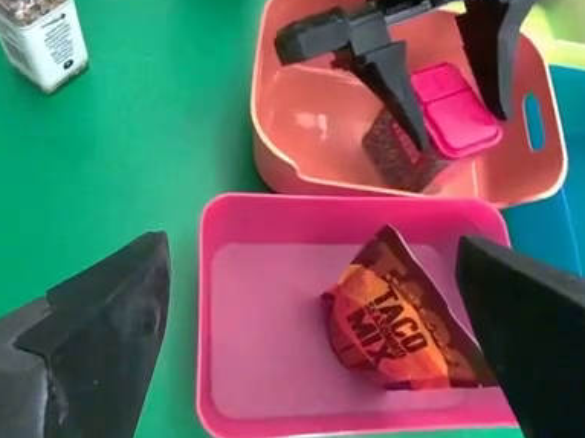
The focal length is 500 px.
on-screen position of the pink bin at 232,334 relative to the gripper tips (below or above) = Below.
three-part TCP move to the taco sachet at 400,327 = 5.6cm to the right; 10.9cm down; 11.4cm forward.
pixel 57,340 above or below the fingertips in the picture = Below.
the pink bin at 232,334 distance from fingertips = 22.2cm.
